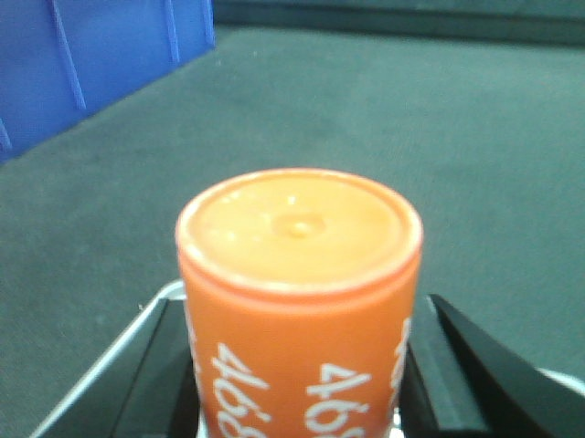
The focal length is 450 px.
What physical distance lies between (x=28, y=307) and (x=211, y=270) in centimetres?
25.9

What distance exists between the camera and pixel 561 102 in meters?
0.526

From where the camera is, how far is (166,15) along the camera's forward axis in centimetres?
61.5

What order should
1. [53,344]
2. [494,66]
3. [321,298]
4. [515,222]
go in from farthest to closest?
[494,66] > [515,222] > [53,344] > [321,298]

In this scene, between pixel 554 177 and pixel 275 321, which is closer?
pixel 275 321

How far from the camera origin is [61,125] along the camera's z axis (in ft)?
1.604

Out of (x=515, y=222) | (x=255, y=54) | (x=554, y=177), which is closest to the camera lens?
(x=515, y=222)

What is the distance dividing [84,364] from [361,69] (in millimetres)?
534

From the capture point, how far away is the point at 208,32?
0.719 meters

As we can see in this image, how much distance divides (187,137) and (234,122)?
5.7 cm

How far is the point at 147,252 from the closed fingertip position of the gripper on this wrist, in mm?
224

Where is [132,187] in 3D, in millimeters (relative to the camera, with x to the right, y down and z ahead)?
(-139, -14, 395)

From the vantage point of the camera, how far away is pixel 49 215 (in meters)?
0.359

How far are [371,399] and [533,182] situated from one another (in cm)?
36.4

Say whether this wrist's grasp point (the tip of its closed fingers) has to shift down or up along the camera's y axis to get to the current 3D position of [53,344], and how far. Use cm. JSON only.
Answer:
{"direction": "down", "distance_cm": 4.9}

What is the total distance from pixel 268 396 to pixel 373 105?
49.7 centimetres

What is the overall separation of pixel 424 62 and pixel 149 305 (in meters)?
0.551

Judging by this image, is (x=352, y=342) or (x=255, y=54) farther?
(x=255, y=54)

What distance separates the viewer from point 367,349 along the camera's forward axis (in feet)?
0.245

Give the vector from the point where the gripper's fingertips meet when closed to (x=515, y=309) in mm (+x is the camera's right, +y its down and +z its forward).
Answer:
(129, 33, 147)

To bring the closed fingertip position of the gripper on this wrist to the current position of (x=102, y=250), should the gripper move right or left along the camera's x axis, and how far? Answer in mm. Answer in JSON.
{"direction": "left", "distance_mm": 135}

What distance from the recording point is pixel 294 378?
73mm

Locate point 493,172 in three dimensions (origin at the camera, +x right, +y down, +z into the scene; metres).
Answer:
(0.176, -0.028, 0.402)

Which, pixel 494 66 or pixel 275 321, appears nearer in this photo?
pixel 275 321

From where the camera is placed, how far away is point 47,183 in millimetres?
401

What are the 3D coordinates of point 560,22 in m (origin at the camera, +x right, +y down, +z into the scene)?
(0.404, -0.274, 0.692)

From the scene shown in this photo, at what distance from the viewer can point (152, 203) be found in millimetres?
373
